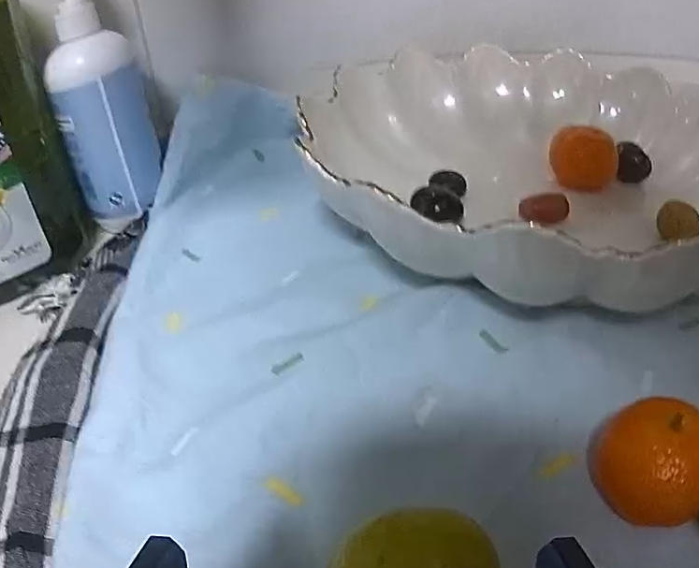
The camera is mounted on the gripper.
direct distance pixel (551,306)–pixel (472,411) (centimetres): 7.7
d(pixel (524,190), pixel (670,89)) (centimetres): 14.9
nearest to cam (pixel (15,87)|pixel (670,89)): pixel (15,87)
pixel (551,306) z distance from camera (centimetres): 26.1
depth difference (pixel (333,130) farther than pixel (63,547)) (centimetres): 15.4
